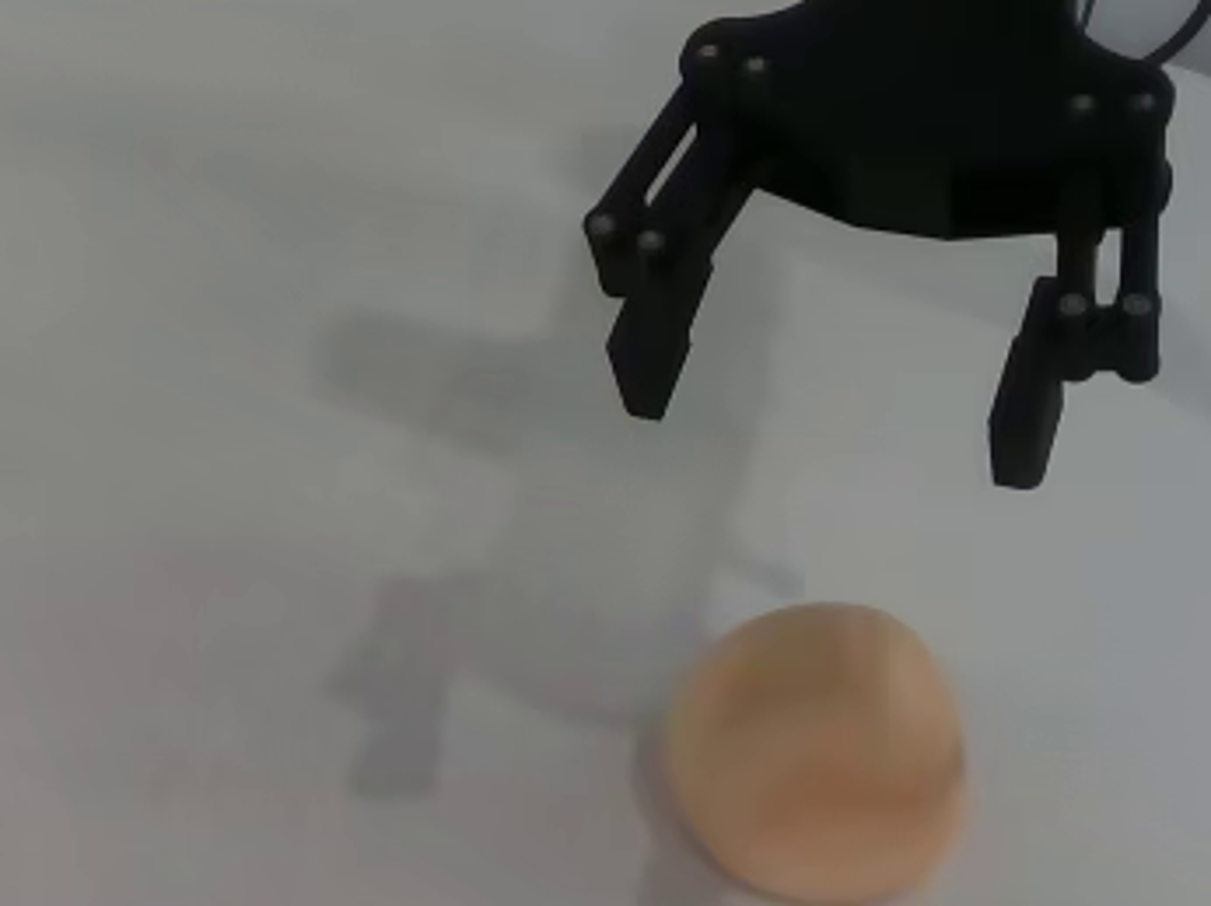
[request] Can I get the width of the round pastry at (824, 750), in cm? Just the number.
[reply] 6.4
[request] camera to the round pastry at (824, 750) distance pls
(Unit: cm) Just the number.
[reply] 43.3
